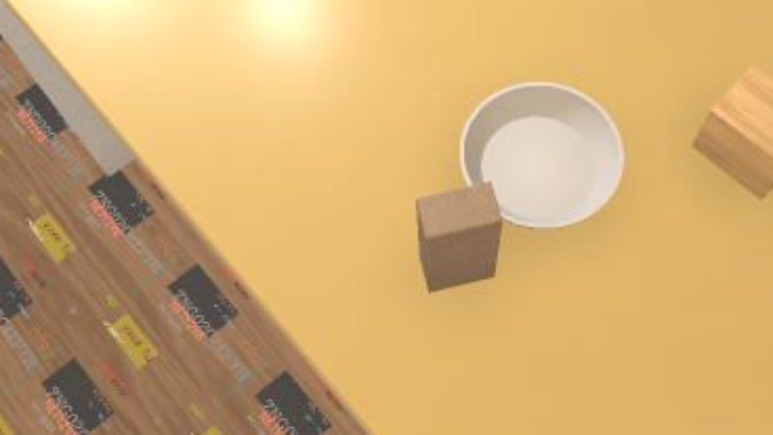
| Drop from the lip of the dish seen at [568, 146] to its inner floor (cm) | 2 cm |
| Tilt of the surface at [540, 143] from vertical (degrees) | 90 degrees |
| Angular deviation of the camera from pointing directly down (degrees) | 23 degrees |
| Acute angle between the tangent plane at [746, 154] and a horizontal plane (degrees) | 90 degrees |
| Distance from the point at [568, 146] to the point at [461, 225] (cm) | 15 cm |
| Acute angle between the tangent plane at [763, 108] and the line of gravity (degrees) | 90 degrees |
